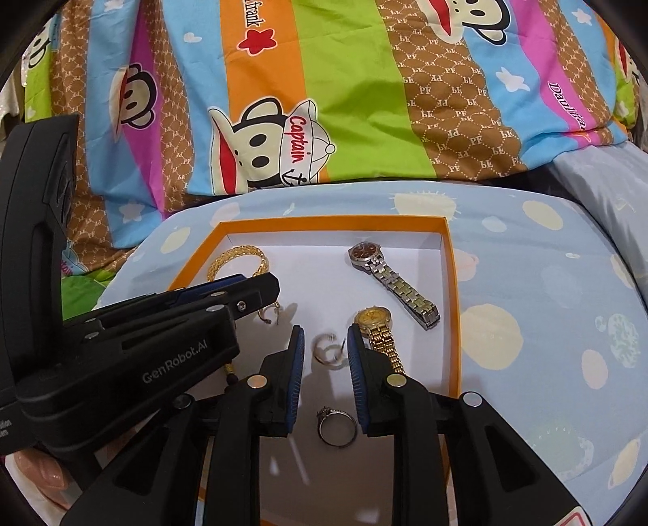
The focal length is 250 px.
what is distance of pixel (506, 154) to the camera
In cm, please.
23.6 cm.
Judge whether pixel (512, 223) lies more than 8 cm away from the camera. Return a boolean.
True
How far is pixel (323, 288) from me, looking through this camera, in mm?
185 mm.
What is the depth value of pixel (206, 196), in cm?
40.3 cm.
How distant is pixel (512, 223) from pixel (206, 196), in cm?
45.6 cm.
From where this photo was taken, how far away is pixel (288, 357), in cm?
9.4 cm.
